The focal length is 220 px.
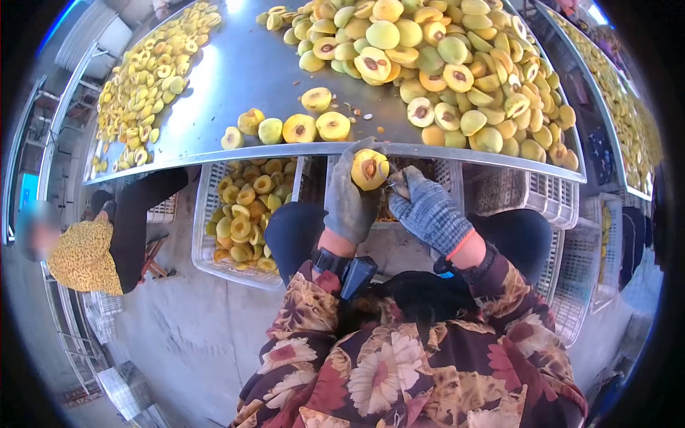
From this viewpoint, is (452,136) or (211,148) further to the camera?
(211,148)

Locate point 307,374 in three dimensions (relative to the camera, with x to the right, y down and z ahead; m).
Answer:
(-0.033, 0.189, 0.210)

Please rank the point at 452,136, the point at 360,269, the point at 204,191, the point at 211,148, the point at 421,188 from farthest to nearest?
the point at 204,191 → the point at 211,148 → the point at 452,136 → the point at 360,269 → the point at 421,188

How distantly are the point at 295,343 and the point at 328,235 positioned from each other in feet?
0.54

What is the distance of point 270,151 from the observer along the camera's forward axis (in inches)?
15.77

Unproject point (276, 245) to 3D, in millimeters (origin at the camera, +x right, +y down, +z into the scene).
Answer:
(-107, 54, 391)

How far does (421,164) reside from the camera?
758 mm

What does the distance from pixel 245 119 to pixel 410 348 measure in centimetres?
48.5

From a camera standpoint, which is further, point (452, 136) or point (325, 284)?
point (452, 136)

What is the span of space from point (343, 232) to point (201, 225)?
559 mm

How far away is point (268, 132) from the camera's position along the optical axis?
396mm

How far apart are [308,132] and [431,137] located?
0.24 m

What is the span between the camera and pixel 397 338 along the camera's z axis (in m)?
0.23

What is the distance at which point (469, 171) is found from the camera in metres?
0.73

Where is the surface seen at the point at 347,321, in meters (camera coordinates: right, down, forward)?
(0.022, 0.184, 0.351)

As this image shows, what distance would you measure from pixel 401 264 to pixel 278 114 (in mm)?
629

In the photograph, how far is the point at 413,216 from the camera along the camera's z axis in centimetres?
26.9

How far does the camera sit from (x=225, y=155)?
0.41m

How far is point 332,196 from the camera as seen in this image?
0.30 metres

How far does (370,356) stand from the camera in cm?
21.9

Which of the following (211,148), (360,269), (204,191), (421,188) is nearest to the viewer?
(421,188)

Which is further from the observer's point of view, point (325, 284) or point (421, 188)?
point (325, 284)

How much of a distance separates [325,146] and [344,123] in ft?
0.20
